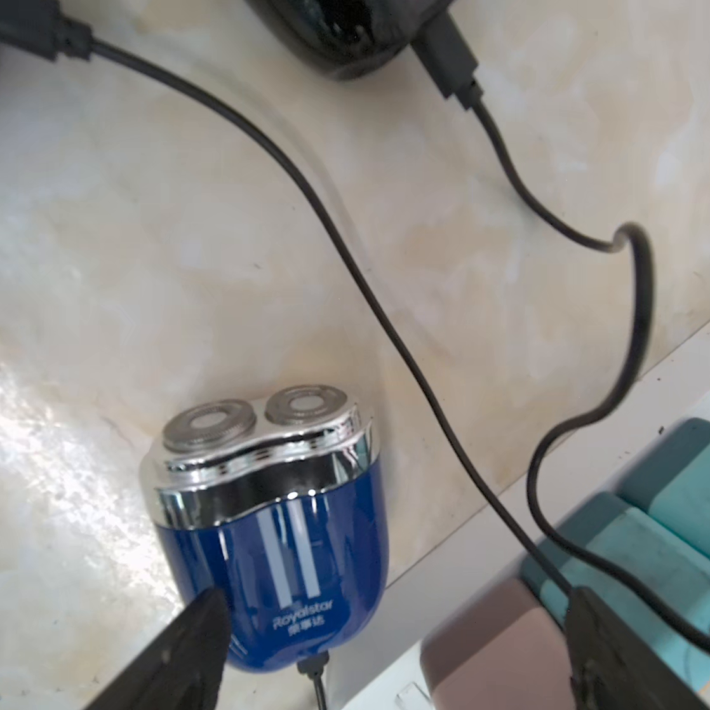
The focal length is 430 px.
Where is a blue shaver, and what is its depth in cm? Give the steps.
Position in the image: (262, 485)
Opposite edges: (164, 551), (384, 509)
Size in pixels = sqrt((384 - 164)^2 + (551 - 509)^2) = 224 px
Real size: about 5.2 cm
Depth = focal length * real size / size in pixels = 430 * 5.2 / 224 = 10.0 cm
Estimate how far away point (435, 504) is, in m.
0.15
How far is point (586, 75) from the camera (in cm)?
12.9
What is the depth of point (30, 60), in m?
0.09
